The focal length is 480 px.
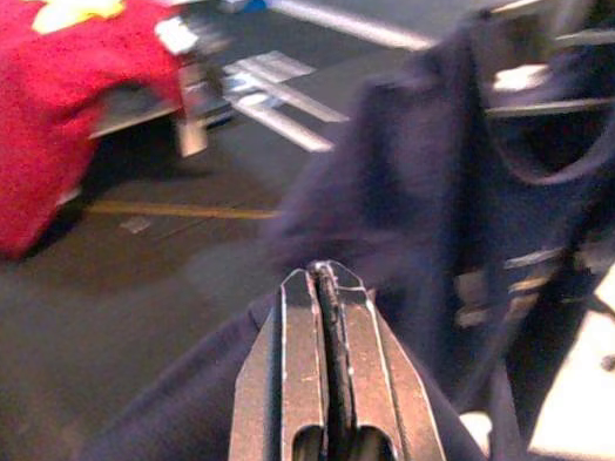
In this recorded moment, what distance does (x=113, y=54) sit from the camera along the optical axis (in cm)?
108.1

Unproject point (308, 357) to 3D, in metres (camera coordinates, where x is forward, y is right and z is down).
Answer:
(0.079, 0.000, 0.021)

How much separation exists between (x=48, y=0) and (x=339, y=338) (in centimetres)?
138.4

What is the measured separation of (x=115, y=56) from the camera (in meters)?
1.078

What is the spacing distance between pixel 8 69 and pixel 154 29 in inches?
13.16

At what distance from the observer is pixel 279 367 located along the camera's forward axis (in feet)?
0.258

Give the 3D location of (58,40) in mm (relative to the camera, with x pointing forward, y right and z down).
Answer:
(1056, -569, -434)

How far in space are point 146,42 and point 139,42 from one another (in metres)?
0.016

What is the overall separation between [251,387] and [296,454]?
14mm

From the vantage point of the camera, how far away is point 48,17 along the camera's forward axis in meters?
1.112

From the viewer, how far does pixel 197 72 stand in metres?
1.129

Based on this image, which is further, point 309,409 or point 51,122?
point 51,122

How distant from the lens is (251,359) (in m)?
0.083

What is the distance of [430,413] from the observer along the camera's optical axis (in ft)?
0.239

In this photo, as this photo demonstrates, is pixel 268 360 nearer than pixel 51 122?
Yes

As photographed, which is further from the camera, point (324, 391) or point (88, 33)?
point (88, 33)

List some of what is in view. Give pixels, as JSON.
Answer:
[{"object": "dark shirt", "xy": [458, 232]}]

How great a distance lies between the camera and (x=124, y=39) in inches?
43.53
